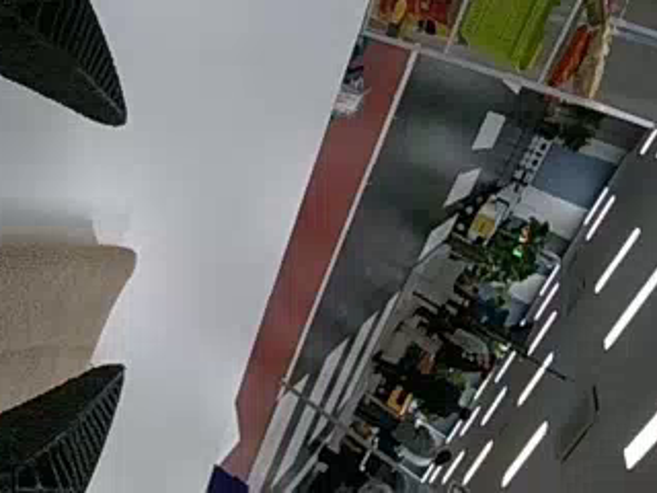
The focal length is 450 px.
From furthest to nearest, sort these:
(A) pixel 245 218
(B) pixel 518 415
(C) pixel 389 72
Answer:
(B) pixel 518 415
(C) pixel 389 72
(A) pixel 245 218

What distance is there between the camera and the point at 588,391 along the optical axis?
527.6cm

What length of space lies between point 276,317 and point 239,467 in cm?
175.6

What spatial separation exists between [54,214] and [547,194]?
33.938 ft

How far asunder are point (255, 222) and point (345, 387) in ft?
19.47

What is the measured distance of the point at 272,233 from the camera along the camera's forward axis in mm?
553

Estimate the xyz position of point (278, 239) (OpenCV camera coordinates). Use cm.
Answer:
(-6.6, -0.9, 57.6)

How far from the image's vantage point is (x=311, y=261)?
9.933 ft

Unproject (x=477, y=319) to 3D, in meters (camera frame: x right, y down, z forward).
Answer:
(2.507, 1.236, 7.657)

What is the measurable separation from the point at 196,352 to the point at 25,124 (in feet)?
1.16

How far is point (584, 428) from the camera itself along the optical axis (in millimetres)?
4814

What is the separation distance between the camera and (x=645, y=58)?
1.54 meters

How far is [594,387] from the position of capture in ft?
17.05

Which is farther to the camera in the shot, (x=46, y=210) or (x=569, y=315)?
(x=569, y=315)

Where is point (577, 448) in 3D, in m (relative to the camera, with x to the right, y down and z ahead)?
(2.579, 2.100, 4.713)

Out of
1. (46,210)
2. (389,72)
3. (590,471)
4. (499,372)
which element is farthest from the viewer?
(499,372)

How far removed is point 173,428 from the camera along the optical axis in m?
0.58

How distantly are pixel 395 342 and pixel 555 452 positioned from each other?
295.4 cm

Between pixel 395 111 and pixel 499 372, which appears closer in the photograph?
pixel 395 111

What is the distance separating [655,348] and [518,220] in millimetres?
5105

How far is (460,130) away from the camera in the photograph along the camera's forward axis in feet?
15.85

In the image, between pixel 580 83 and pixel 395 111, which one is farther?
pixel 395 111

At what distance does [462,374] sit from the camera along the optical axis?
7553 mm
